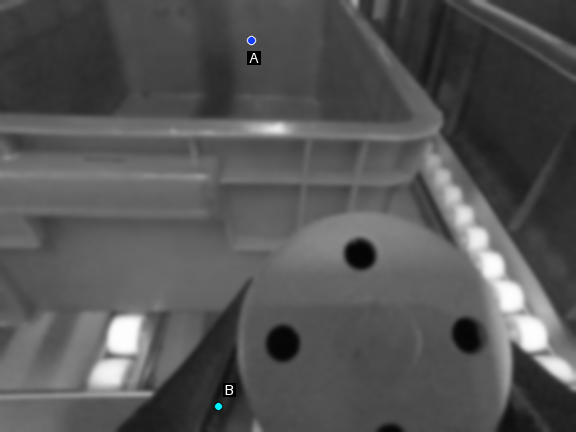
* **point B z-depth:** 6.4 centimeters
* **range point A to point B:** 54.3 centimeters
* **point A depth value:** 51.5 centimeters
